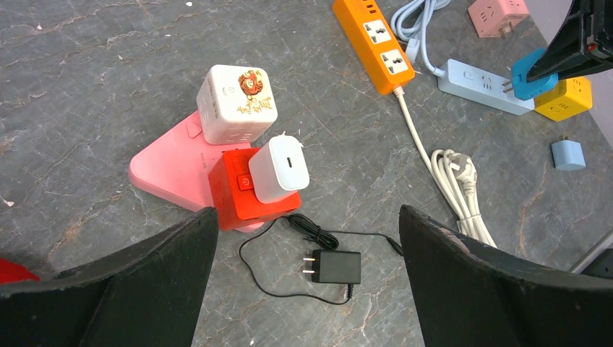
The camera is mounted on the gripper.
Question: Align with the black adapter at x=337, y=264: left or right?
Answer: Right

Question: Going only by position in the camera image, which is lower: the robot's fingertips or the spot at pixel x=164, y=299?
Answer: The spot at pixel x=164, y=299

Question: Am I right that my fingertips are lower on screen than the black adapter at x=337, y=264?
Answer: No

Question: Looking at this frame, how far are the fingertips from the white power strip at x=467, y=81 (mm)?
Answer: Around 431mm

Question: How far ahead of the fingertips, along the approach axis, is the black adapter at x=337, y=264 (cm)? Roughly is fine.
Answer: Around 6cm

